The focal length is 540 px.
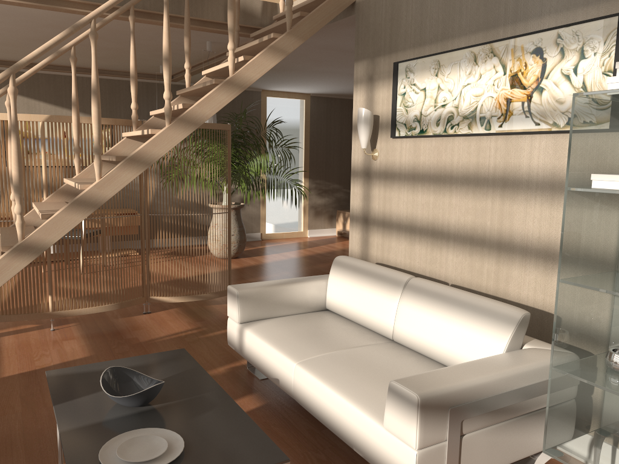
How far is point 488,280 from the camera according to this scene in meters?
2.95

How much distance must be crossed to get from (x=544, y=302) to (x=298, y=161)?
6.64m

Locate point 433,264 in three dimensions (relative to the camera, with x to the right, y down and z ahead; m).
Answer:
(0.77, 0.20, 3.32)

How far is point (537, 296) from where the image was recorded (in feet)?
8.80

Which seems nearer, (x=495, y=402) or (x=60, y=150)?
(x=495, y=402)

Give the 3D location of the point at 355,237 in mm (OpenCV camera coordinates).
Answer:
(344, 43, 4036)

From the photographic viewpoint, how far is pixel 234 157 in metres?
6.91

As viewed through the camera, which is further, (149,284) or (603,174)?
(149,284)

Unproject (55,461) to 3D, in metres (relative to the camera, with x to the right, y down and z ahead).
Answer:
(-1.13, 1.03, 2.40)

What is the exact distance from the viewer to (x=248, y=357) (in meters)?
3.09

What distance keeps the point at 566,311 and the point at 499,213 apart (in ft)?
3.35

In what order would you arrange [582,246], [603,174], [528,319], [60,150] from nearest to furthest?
1. [603,174]
2. [582,246]
3. [528,319]
4. [60,150]

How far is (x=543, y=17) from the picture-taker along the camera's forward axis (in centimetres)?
257

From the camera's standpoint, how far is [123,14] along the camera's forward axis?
4131mm

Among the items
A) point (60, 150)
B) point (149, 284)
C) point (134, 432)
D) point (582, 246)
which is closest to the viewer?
point (582, 246)

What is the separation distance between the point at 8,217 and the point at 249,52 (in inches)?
86.4

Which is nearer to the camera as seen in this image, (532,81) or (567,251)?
(567,251)

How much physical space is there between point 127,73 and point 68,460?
21.1 ft

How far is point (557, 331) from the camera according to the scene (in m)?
1.90

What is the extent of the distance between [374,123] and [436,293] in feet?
4.99

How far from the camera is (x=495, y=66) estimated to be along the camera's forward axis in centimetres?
281

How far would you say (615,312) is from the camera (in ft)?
6.76

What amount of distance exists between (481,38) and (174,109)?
6.45 ft
